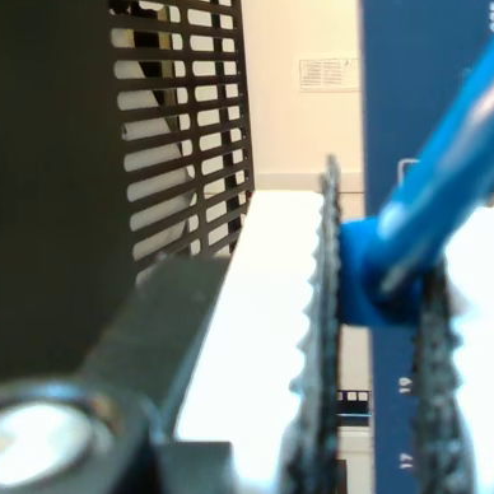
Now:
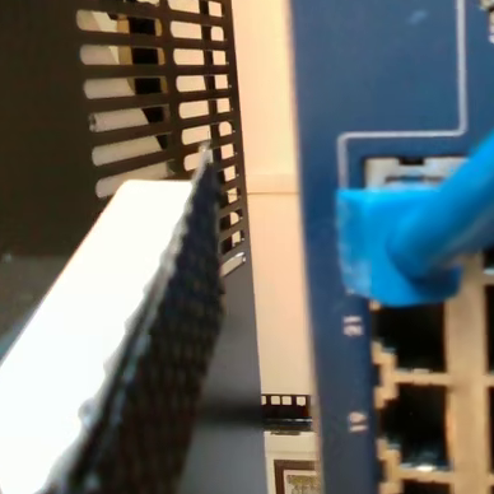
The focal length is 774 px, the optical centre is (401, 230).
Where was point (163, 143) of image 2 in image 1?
[183, 149]
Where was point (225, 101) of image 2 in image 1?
[236, 108]
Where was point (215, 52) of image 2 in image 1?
[226, 63]
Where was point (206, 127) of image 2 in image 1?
[219, 134]
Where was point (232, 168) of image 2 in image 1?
[242, 172]
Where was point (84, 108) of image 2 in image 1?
[117, 119]
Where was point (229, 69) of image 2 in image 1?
[240, 78]
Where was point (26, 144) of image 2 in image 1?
[69, 153]
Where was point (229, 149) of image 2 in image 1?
[239, 154]
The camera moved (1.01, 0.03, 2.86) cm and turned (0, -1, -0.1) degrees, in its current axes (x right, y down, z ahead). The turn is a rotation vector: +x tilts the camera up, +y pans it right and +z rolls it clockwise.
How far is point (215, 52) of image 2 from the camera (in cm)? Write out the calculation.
Same point in image 1: (226, 63)
Lens distortion: small
With the camera's turn undone = (226, 63) rotated by (0, 1, 0.1) degrees = (240, 63)
Disparity in x = 240 − 215 = 25 px
Pixels from centre = 240 − 401 = -161 px
Depth = (focal length × move right − pixels from centre × move ahead) ÷ disparity = (774 × 1.01 − (-161) × 2.86) ÷ 25 = (781.74 − (-460.46)) ÷ 25 = 1242.2 ÷ 25 = 49.7 cm
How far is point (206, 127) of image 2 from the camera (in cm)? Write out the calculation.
Same point in image 1: (219, 134)
Lens distortion: small
With the camera's turn undone = (219, 134) rotated by (0, 1, 0.1) degrees = (233, 134)
Disparity in x = 233 − 206 = 27 px
Pixels from centre = 233 − 401 = -168 px
Depth = (focal length × move right − pixels from centre × move ahead) ÷ disparity = (774 × 1.01 − (-168) × 2.86) ÷ 27 = (781.74 − (-480.48)) ÷ 27 = 1262.22 ÷ 27 = 46.7 cm
